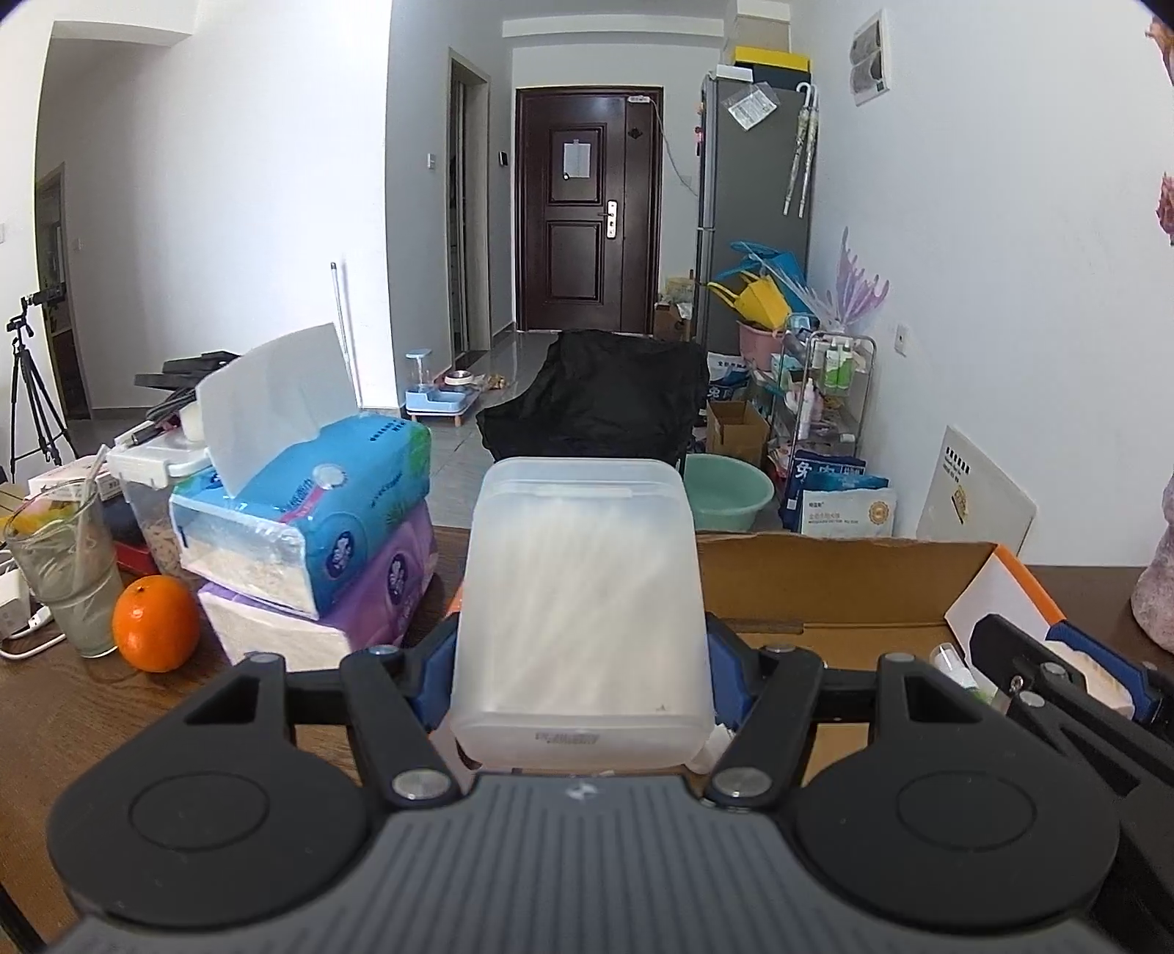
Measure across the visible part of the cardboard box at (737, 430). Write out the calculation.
Physical size ~ 24.2 cm
Edges: (707, 423), (768, 438)
Size in pixels = sqrt((768 - 707)**2 + (438 - 423)**2) = 63 px
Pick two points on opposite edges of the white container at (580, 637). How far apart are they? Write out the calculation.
Physical size ~ 5.5 cm
Edges: (460, 613), (703, 617)
Size in pixels = sqrt((703 - 460)**2 + (617 - 613)**2) = 243 px
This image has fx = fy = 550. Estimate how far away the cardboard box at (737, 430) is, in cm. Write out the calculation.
Depth = focal length * physical size / size in pixels = 550 * 24.2 / 63 = 211.3 cm
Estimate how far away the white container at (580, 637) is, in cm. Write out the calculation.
Depth = focal length * physical size / size in pixels = 550 * 5.5 / 243 = 12.4 cm
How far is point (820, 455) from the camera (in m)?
1.748
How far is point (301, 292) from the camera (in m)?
2.352
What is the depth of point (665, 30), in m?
3.019
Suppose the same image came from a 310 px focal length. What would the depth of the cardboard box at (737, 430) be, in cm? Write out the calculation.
Depth = focal length * physical size / size in pixels = 310 * 24.2 / 63 = 119.1 cm
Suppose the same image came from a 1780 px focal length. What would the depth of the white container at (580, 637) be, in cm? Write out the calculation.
Depth = focal length * physical size / size in pixels = 1780 * 5.5 / 243 = 40.3 cm
